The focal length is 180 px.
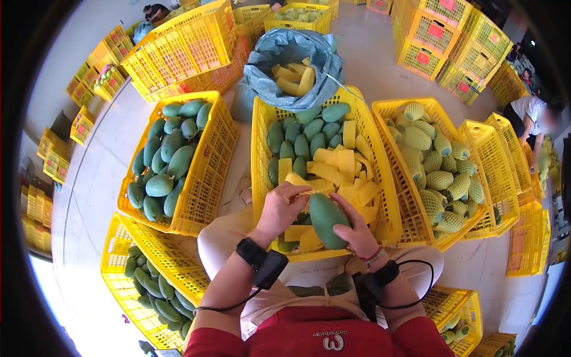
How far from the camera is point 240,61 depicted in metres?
1.065

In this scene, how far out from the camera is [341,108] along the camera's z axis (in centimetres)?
72.5

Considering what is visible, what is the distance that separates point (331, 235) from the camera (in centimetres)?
32.1

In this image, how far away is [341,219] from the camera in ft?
1.056

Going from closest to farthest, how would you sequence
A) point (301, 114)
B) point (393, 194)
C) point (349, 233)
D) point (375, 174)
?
1. point (349, 233)
2. point (393, 194)
3. point (375, 174)
4. point (301, 114)

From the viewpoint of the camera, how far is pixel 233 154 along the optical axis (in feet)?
2.916

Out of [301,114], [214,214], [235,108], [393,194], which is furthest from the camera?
[235,108]

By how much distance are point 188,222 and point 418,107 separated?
1.048 m

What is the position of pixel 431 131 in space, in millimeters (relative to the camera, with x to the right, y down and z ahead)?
(569, -204, 607)

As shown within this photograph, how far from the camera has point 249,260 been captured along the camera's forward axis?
27.7cm

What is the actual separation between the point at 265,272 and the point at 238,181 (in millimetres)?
671

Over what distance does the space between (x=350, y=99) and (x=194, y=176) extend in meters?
0.686

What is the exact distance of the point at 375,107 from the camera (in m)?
0.617

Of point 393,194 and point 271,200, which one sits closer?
point 271,200

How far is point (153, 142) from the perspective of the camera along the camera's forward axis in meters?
0.607

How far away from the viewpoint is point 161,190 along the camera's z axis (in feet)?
1.551

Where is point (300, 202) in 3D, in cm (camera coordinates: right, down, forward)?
(0.4, 4.3, 34.1)

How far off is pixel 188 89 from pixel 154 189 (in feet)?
2.165

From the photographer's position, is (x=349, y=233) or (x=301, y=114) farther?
(x=301, y=114)

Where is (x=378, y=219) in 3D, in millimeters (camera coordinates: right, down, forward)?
(282, 143, 594)

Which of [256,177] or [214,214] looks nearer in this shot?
[256,177]

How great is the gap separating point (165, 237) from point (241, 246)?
75.2 centimetres

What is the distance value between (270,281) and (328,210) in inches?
6.36
